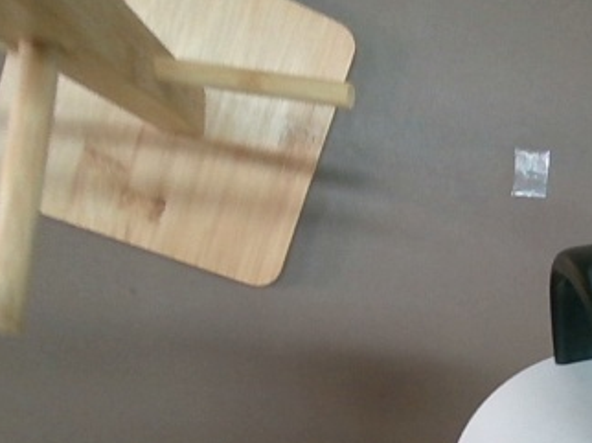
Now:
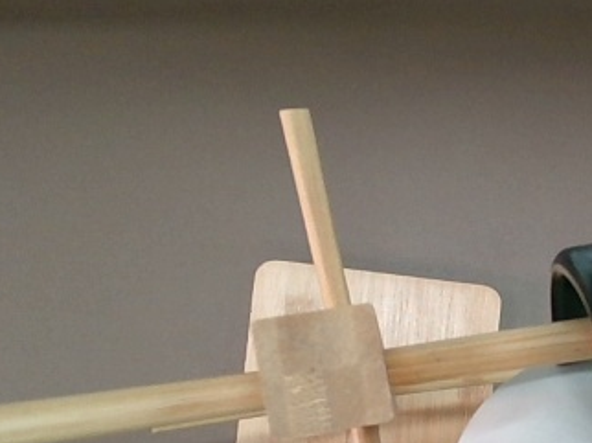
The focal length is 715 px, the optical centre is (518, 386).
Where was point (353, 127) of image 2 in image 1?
out of view
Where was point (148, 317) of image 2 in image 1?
out of view
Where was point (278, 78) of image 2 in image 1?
out of view
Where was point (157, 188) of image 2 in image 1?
out of view
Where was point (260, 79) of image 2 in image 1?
out of view
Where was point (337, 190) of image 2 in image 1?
out of view
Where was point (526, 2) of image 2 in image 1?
out of view
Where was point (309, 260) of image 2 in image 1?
out of view
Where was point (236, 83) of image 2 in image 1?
out of view
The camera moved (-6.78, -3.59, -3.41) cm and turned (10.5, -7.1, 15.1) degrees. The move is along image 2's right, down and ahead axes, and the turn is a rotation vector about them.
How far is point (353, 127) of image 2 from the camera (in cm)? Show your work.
Same point in image 1: out of view, so can't triangulate
Depth ~ 47.8 cm
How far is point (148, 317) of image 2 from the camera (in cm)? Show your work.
Same point in image 1: out of view, so can't triangulate
Depth ~ 45.2 cm
